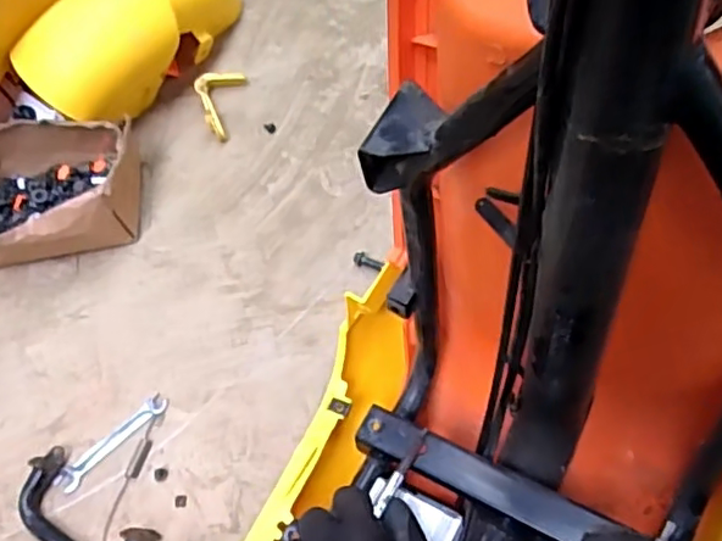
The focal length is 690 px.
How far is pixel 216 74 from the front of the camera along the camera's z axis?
93.1cm

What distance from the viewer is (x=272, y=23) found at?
1016mm

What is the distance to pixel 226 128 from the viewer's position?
2.962 ft

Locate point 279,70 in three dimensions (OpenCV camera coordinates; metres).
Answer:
(-0.113, -0.279, 0.966)

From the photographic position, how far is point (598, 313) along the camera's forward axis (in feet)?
1.160

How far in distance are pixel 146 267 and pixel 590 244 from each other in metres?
0.635

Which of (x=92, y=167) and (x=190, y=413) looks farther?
(x=92, y=167)

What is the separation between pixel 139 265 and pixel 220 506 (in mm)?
303

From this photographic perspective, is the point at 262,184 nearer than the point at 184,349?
No

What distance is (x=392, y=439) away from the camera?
48.8 cm

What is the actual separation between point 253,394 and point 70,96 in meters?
0.412

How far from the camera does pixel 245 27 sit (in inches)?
39.60

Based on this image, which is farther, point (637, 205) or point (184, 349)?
point (184, 349)

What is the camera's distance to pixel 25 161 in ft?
2.835

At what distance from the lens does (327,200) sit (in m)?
0.870

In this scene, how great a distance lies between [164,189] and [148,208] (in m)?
0.032

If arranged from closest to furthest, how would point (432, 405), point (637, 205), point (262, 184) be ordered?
point (637, 205), point (432, 405), point (262, 184)

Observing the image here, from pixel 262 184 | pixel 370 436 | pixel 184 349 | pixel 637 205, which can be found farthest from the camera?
pixel 262 184

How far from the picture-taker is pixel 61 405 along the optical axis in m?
0.751

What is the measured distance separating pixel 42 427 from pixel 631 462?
23.08 inches

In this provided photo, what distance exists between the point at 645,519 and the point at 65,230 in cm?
63.7

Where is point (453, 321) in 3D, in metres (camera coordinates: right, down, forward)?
(0.071, 0.039, 0.536)

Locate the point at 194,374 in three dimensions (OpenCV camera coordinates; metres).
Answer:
(-0.182, 0.114, 0.760)
